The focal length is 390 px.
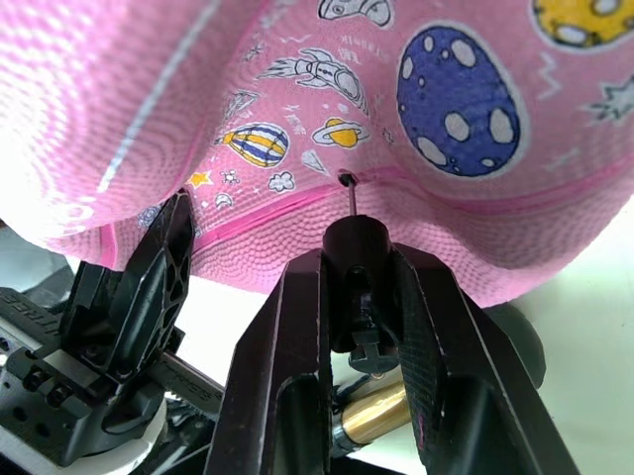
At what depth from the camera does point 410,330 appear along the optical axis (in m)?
0.08

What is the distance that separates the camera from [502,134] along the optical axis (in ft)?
0.20

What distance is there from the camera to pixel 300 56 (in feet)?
0.27

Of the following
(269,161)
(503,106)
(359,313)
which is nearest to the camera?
(503,106)

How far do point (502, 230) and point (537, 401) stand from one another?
0.103 ft

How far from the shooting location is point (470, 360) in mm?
61

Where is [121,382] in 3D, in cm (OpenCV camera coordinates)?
(-7.0, 5.3, 13.8)

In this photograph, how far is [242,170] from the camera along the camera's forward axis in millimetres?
133

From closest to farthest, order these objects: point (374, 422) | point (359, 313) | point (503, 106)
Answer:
1. point (503, 106)
2. point (359, 313)
3. point (374, 422)

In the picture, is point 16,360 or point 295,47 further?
point 16,360

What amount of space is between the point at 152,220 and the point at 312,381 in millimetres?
101

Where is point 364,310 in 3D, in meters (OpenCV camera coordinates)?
(0.010, 0.017, 0.087)

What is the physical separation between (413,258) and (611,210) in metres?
0.04

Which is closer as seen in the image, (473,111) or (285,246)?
(473,111)

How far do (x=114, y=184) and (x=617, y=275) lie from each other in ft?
0.63

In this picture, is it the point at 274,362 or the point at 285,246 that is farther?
the point at 285,246

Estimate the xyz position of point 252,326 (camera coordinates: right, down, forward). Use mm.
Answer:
(-12, 17, 70)

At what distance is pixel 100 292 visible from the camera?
5.62 inches

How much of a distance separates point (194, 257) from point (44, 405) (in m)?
0.07

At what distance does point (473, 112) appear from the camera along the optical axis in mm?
62

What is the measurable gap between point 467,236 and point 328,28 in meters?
0.06

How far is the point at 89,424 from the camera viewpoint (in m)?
0.13

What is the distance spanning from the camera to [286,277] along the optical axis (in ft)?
0.27
